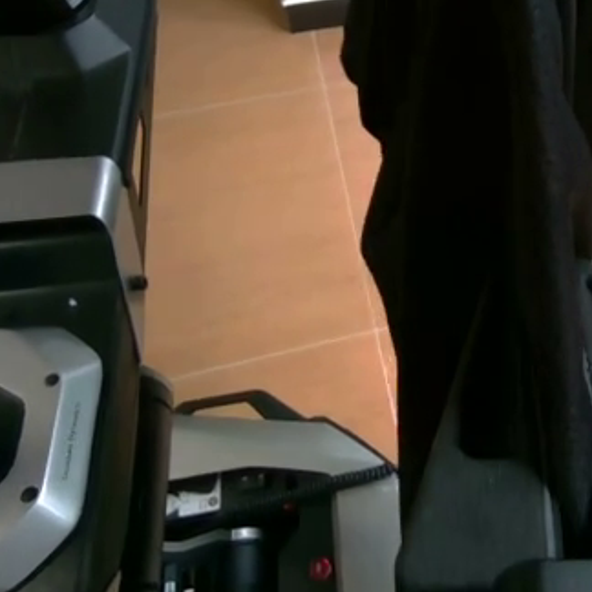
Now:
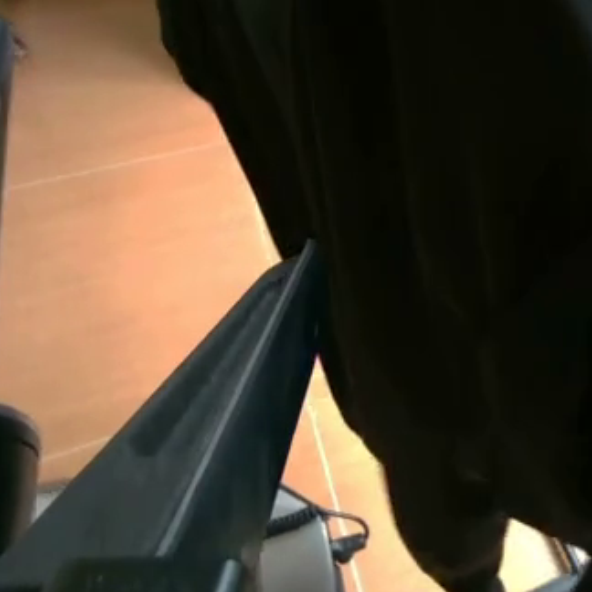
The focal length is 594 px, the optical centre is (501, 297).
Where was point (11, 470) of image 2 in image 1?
[154, 425]
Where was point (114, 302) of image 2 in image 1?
[204, 243]
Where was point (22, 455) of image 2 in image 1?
[161, 412]
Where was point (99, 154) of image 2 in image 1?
[193, 95]
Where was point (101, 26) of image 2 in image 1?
out of view
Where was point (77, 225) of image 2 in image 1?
[172, 165]
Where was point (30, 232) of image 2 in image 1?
hidden
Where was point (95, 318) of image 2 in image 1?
[187, 258]
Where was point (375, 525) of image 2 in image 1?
hidden
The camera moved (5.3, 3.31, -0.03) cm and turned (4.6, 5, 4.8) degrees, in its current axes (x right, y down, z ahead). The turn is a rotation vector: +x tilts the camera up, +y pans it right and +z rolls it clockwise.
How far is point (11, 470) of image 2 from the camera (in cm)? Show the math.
In image 1: (154, 425)
Lens distortion: too large to triangulate
Estimated depth ≈ 39.2 cm
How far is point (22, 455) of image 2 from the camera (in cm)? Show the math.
In image 1: (161, 412)
Lens distortion: too large to triangulate
Estimated depth ≈ 40.6 cm
